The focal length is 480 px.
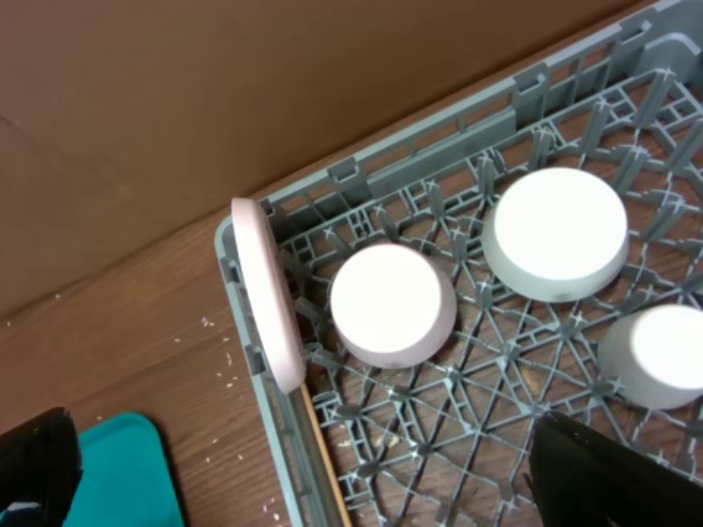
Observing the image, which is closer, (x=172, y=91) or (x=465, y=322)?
(x=172, y=91)

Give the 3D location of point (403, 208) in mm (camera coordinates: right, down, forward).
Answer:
(55, -60, 526)

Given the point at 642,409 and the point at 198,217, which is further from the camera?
the point at 198,217

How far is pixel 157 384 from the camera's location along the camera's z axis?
55.9 centimetres

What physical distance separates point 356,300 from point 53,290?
0.483 meters

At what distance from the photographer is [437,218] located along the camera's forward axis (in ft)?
1.671

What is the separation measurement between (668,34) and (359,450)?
47.5 centimetres

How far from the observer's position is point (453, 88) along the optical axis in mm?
549

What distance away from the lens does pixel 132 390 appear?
0.565 meters

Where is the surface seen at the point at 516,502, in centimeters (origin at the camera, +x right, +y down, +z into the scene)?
(14.2, 20.8, 42.8)

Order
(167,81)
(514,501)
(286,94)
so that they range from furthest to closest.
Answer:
(286,94)
(514,501)
(167,81)

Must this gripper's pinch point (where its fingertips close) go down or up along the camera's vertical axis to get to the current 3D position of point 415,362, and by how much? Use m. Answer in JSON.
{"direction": "down", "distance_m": 0.054}

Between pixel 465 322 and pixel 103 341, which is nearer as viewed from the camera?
pixel 465 322

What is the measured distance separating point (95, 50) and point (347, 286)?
0.280 meters

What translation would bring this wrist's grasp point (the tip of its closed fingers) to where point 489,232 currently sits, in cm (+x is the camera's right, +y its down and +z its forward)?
(12.9, -6.2, 33.1)

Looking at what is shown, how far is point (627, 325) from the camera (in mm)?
364

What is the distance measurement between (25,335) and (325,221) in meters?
0.475

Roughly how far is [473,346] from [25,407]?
0.586m

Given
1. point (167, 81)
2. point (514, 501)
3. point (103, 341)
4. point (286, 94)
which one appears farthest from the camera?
point (103, 341)

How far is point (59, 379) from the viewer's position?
23.59 inches

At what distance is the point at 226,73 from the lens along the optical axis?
413 millimetres

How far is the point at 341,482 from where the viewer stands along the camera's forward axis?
464 millimetres

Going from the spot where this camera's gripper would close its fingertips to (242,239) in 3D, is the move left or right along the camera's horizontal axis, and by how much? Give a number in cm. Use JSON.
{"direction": "left", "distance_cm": 7.4}

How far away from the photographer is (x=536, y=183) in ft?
1.356

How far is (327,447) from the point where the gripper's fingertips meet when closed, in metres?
0.413

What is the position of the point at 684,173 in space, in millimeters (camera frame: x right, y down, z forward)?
(301, -82, 461)

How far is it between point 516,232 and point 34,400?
2.078 ft
